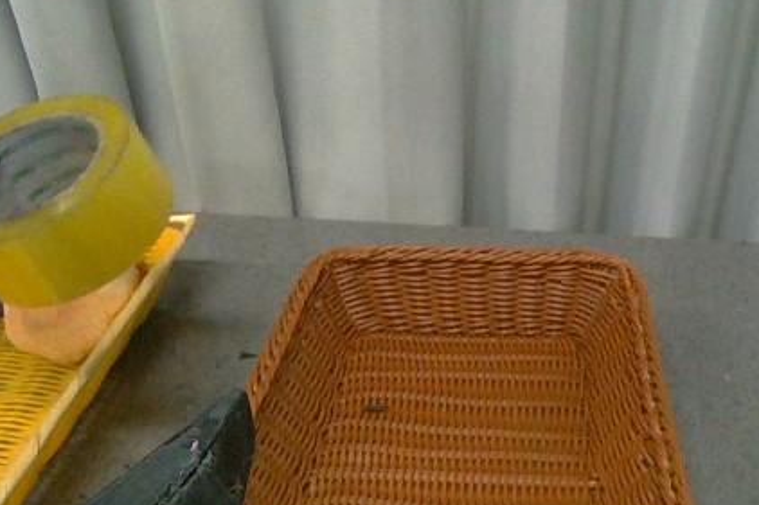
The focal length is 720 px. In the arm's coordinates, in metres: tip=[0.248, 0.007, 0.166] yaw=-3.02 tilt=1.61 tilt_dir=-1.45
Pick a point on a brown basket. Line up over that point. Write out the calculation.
Brown basket: at (455, 437)
Going straight down, the gripper lands: below the image
Error right in the image ≈ -0.025 m
Error up in the image ≈ 0.263 m
Image right, in the arm's axes = (cos(yaw), sin(yaw)) = (cos(-3.02), sin(-3.02)) = (-0.993, -0.121)
Image up, in the arm's axes = (-sin(yaw), cos(yaw)) = (0.121, -0.993)
Move = error right × image right + error up × image up = -0.025 × (-0.993, -0.121) + 0.263 × (0.121, -0.993) = (0.057, -0.258) m
New position = tip + move = (0.248, 0.007) + (0.057, -0.258) = (0.305, -0.251) m
Length of the move = √(0.057² + (-0.258)²) = 0.264 m
Already lined up (within 0.02 m)? 0.264 ≥ 0.02, so no
